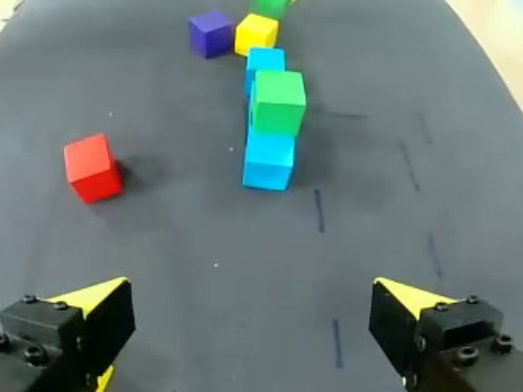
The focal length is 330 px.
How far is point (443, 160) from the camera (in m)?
0.259
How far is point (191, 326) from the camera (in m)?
0.171
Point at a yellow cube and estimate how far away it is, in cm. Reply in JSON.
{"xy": [259, 30], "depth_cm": 27.8}
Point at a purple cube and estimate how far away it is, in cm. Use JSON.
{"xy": [213, 29], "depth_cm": 27.5}
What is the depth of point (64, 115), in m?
0.243
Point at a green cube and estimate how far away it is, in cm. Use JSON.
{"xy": [276, 101], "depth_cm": 19.0}
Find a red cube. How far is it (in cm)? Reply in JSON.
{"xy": [91, 166], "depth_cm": 18.6}
